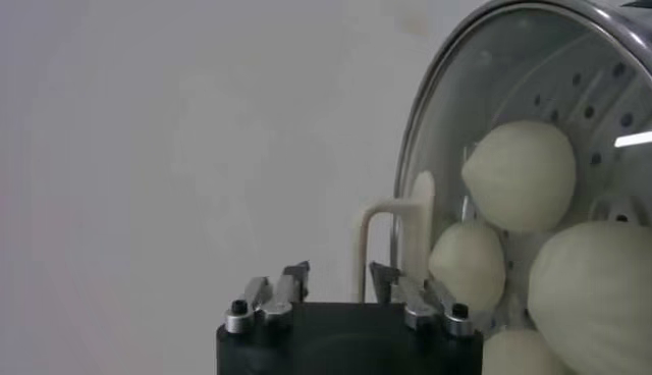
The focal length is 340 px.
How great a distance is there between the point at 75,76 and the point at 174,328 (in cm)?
42.1

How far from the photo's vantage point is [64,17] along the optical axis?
0.51m

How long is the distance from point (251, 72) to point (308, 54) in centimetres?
9.6

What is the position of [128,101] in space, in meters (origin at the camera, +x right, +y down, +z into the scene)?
(-0.311, -0.137, 0.520)

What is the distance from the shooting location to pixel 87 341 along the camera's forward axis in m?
0.52

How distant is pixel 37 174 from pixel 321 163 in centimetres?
43.8

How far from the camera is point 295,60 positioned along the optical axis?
21.20 inches

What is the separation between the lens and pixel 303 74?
1.770 feet

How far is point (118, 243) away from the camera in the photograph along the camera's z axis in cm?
52.2

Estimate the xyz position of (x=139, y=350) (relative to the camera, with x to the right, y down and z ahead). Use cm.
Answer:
(-29.7, 25.4, 52.3)

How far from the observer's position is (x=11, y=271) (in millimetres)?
508

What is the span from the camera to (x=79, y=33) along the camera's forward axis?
1.678 feet

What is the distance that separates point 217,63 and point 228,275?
0.34 m

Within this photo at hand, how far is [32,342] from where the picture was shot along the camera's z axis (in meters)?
0.51

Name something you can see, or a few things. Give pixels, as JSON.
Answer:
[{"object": "handle", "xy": [362, 245]}]
